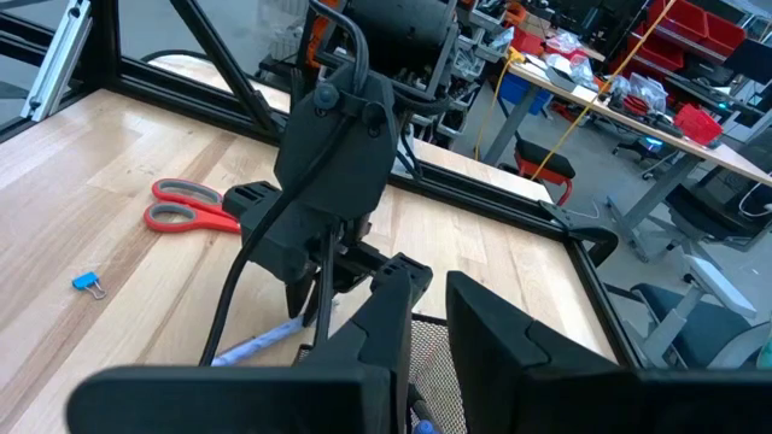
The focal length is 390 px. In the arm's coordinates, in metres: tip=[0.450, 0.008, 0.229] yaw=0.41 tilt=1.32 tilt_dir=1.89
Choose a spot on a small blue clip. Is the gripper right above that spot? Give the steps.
Small blue clip: pixel (85, 283)
Spot straight below the gripper: below the image
Gap right in the image ≈ -0.190 m
Gap up in the image ≈ 0.139 m
Image right, in the arm's axes = (cos(yaw), sin(yaw)) = (cos(0.41), sin(0.41)) = (0.917, 0.399)
Image up, in the arm's axes = (-sin(yaw), cos(yaw)) = (-0.399, 0.917)
Move = gap right × image right + gap up × image up = -0.190 × (0.917, 0.399) + 0.139 × (-0.399, 0.917) = (-0.230, 0.052) m
Goal = tip + move = (0.450, 0.008) + (-0.230, 0.052) = (0.220, 0.060) m
Distance to move = √((-0.230)² + 0.052²) = 0.236 m
Lined up (within 0.02 m)? 0.236 ≥ 0.02, so no
